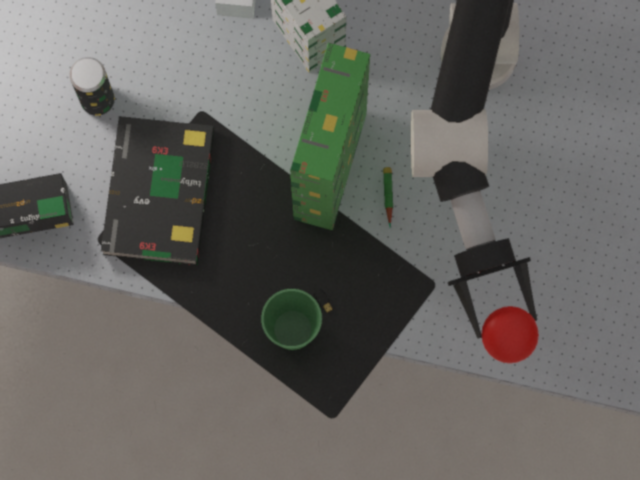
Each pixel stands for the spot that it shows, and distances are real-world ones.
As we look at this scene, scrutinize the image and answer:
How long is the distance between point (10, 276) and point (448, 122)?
131.6cm

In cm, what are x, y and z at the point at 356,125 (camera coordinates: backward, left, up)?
(-289.1, -5.2, 16.4)

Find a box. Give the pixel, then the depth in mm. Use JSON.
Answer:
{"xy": [330, 136], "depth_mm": 2737}

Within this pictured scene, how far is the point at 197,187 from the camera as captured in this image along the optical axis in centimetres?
300.2

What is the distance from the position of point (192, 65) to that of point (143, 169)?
18.6 cm

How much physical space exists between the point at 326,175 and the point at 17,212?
507mm

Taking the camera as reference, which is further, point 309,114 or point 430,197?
point 430,197

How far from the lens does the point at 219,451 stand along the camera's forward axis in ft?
11.879

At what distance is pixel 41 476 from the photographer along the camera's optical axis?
3.613 metres

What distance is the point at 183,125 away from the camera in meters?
3.022

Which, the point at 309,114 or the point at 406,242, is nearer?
the point at 309,114

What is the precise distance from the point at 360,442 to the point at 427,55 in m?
0.850

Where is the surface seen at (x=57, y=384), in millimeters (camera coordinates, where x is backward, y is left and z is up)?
(-3648, 473, -261)

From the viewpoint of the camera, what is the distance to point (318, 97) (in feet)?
9.019

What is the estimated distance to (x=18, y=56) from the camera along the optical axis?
10.095 ft

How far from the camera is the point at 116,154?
3013 millimetres

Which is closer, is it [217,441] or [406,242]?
[406,242]

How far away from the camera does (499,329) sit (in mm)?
2599

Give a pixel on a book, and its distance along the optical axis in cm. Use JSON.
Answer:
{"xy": [157, 190], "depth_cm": 300.1}
